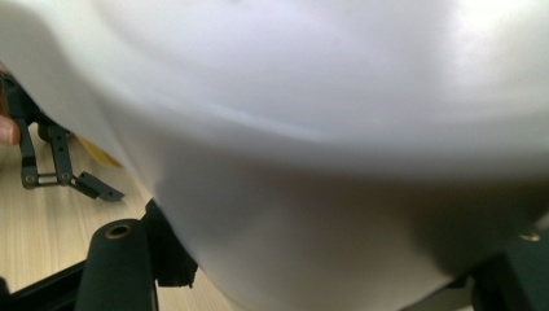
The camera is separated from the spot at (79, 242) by 256mm.
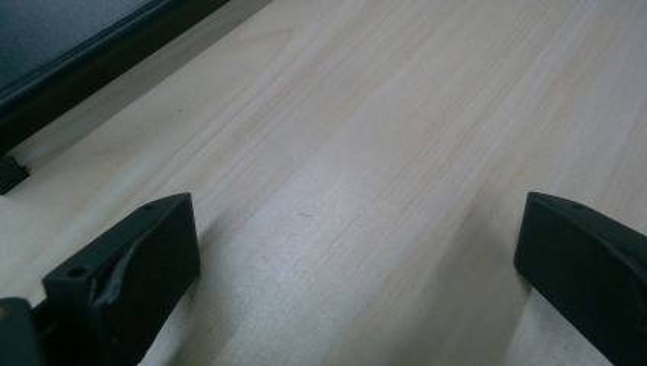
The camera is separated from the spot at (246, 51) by 180mm.
